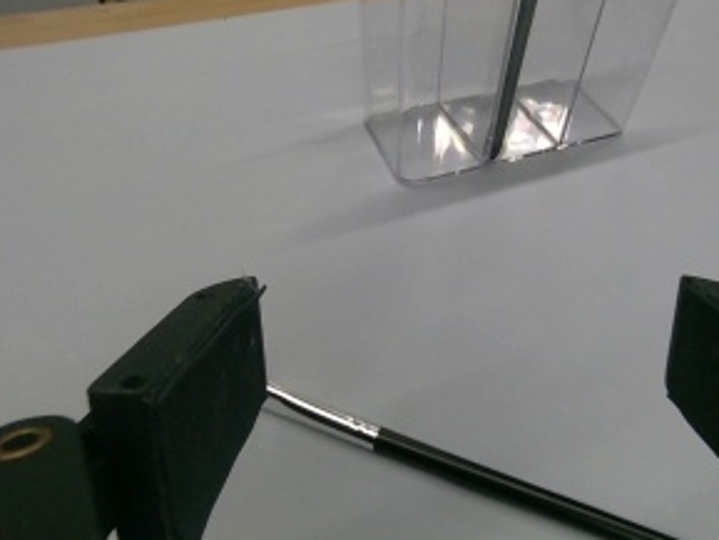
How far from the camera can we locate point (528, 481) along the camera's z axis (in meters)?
0.160

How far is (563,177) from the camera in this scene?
0.251 m

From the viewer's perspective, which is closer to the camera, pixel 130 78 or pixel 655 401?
pixel 655 401

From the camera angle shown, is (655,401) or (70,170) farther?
(70,170)

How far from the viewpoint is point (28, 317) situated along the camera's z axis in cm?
20.9

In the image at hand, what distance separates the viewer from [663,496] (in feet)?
0.507

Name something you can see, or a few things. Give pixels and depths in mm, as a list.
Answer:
- thin black brush [481,474]: 159 mm

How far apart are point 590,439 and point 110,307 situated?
177 millimetres

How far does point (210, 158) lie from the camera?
10.52 inches

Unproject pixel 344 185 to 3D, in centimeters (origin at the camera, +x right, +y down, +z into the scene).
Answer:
(-0.6, -3.9, 25.2)

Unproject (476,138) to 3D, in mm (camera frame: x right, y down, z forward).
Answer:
(53, -59, 239)

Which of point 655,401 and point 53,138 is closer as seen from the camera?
point 655,401

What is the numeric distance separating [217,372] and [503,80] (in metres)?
0.186

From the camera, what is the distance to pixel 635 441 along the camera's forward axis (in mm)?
166

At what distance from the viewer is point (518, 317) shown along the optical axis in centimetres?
20.0

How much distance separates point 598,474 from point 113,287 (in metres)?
0.186

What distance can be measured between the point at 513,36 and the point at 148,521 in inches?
7.95

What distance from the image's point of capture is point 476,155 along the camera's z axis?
0.248 meters
